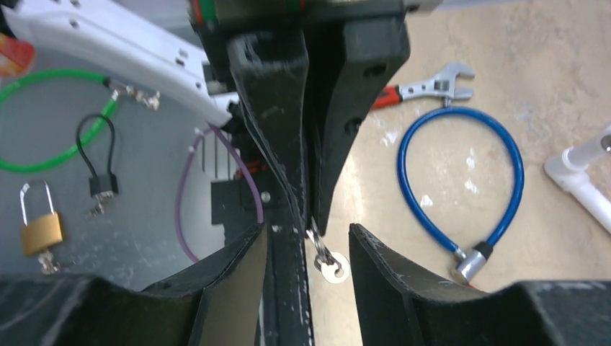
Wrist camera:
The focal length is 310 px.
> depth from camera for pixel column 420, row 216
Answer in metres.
0.433
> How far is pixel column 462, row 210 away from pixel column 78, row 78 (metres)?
0.663
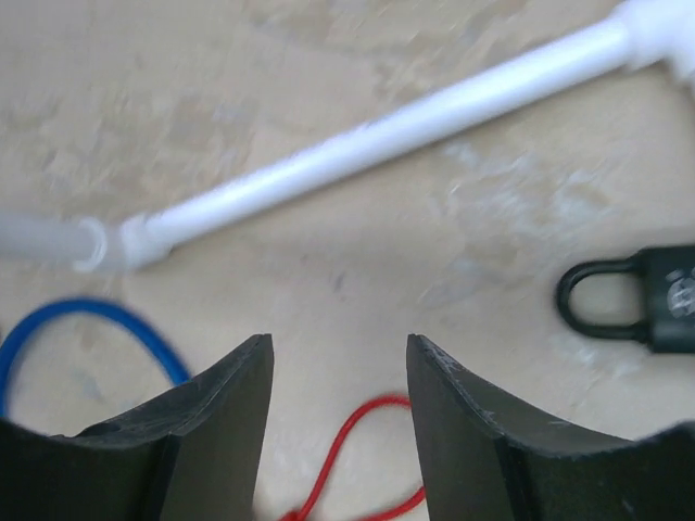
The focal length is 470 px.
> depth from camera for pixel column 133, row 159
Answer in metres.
0.357
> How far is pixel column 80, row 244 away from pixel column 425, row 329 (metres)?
0.216
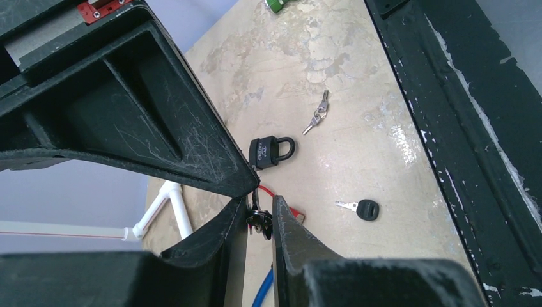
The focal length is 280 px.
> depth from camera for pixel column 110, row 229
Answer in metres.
0.667
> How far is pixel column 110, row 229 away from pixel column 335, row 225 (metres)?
0.573
